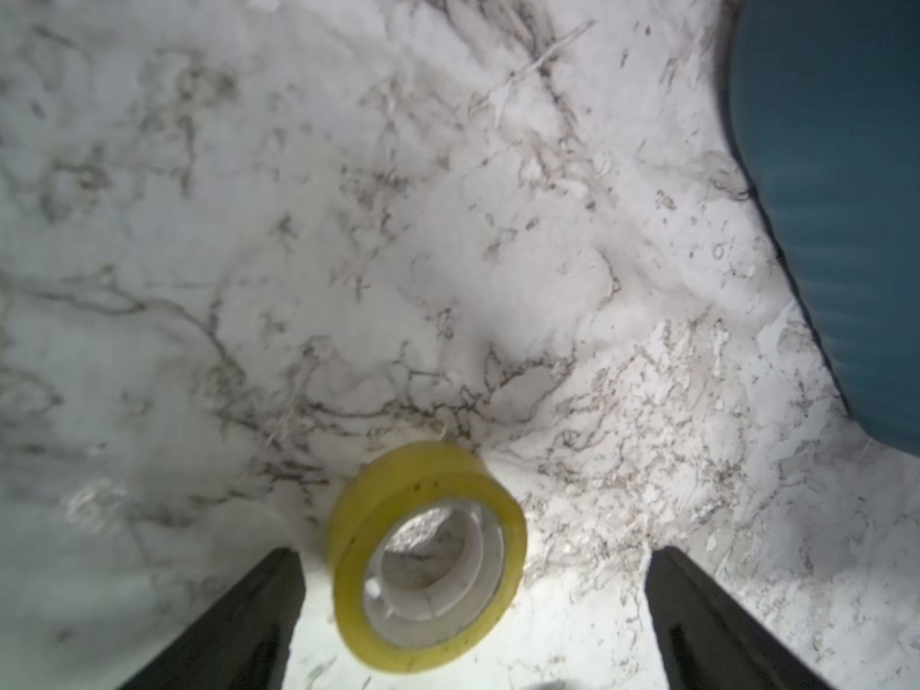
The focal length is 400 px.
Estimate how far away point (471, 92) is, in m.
0.09
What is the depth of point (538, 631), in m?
0.13
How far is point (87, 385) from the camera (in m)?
0.07
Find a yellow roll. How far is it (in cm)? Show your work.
Pixel: (404, 631)
Edges: (331, 569), (526, 542)
Span in the image = sqrt((526 - 331)^2 + (569 - 542)^2) = 197 px
Physical span: about 4.6 cm
Depth = focal length * physical span / span in the image = 400 * 4.6 / 197 = 9.3 cm
